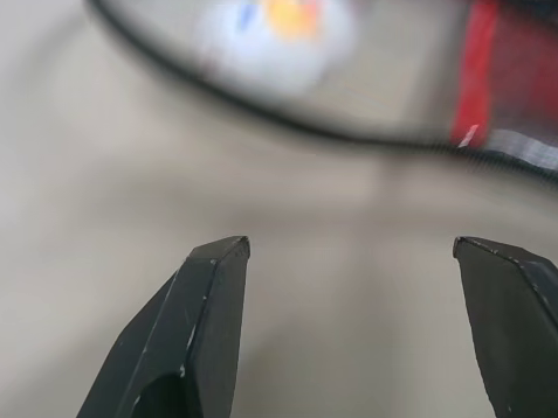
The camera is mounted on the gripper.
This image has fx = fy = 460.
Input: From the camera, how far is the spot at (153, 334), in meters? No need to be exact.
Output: 0.07m
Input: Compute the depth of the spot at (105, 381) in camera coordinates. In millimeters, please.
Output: 63mm
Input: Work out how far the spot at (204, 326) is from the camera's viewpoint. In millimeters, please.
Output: 68mm
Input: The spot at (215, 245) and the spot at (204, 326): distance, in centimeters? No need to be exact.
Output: 2cm
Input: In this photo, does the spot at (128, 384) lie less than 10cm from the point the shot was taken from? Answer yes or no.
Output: Yes
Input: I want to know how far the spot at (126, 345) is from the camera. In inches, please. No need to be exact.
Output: 3in
